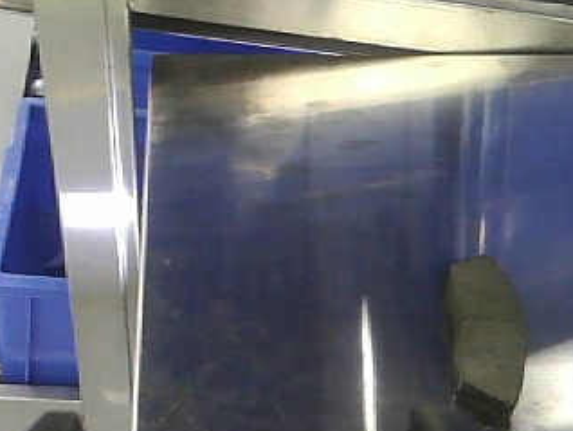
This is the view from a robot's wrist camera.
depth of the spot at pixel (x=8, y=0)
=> 65.1 centimetres
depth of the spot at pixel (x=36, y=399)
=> 94.7 centimetres
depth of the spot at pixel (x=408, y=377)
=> 41.7 centimetres
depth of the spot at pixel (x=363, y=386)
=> 41.0 centimetres
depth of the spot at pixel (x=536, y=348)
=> 43.7 centimetres
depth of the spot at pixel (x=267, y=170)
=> 54.9 centimetres
